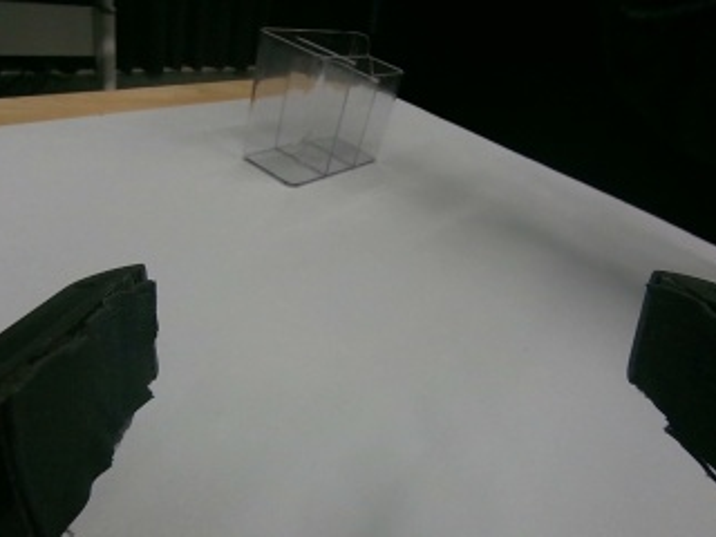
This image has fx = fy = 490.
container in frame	yes
